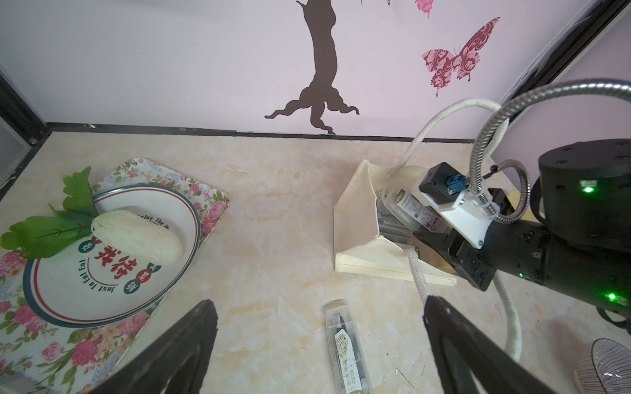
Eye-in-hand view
[INFO] the plate near (86, 288) observed depth: 291 millimetres
[INFO] estimated 3D distance, the plate near (86, 288) to the white toy vegetable near (141, 238): 90 millimetres
[INFO] the white toy vegetable near (141, 238) size along longest axis: 124 millimetres
